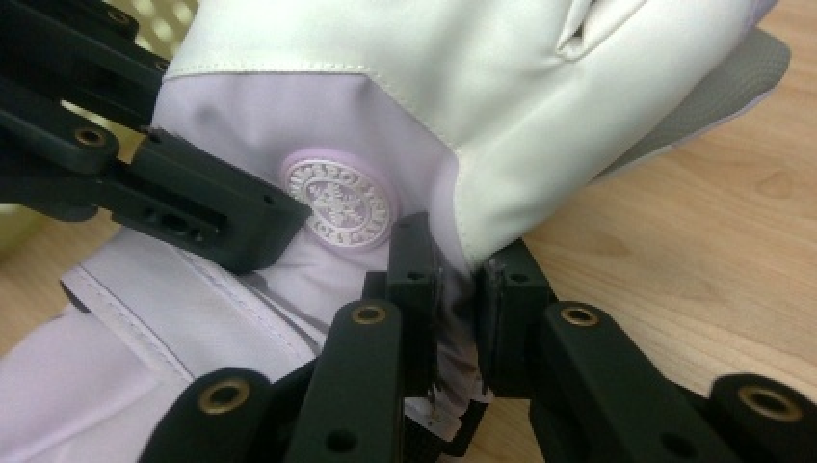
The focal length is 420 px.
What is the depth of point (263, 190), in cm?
8.5
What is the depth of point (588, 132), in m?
0.070
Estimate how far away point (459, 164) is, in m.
0.080
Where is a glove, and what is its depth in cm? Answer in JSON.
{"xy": [449, 110], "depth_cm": 7.5}
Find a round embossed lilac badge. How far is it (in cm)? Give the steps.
Location: (347, 197)
Edge pixels: (289, 157), (383, 236)
Size in pixels = √((383 − 289)² + (236 − 157)²) = 123 px
Real size ≈ 2.6 cm
Distance = focal length × real size / size in pixels = 420 × 2.6 / 123 = 8.9 cm
